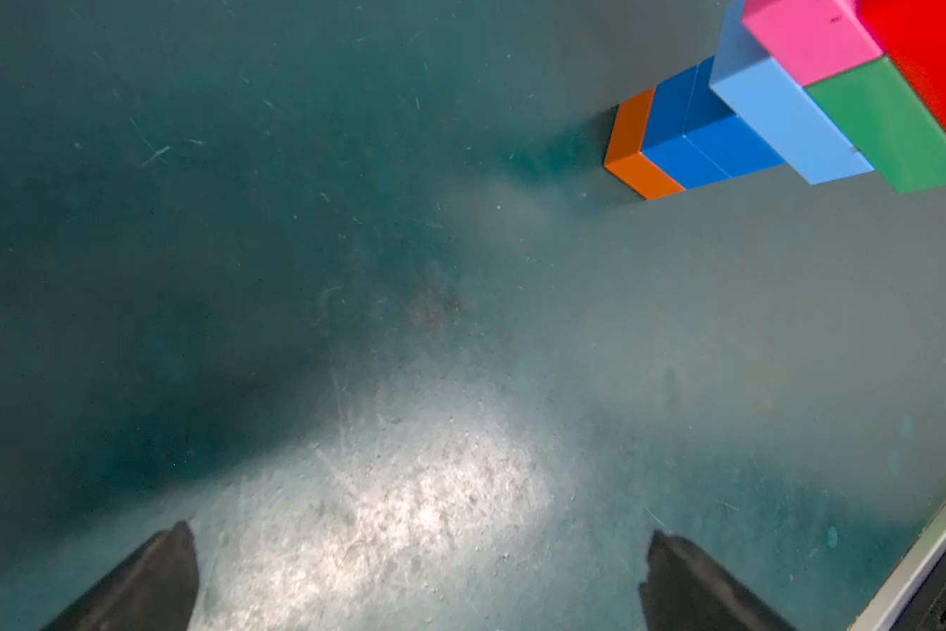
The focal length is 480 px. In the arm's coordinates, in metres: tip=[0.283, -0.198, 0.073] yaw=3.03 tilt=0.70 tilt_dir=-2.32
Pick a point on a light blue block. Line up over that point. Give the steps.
Light blue block: at (779, 105)
Spot straight below the gripper: (337, 482)
Gap right in the picture ≈ 0.115 m
Gap up in the picture ≈ 0.108 m
Picture right, in the arm's axes = (cos(yaw), sin(yaw)) = (cos(3.03), sin(3.03)) = (-0.994, 0.111)
Picture up, in the arm's axes = (-sin(yaw), cos(yaw)) = (-0.111, -0.994)
Move = gap right * picture right + gap up * picture up = 0.115 * (-0.994, 0.111) + 0.108 * (-0.111, -0.994) = (-0.126, -0.095) m
Goal = tip + move = (0.283, -0.198) + (-0.126, -0.095) = (0.157, -0.293) m
Distance to move = sqrt((-0.126)^2 + (-0.095)^2) = 0.158 m
Lined up to begin with (within 0.02 m)? 0.158 >= 0.02, so no
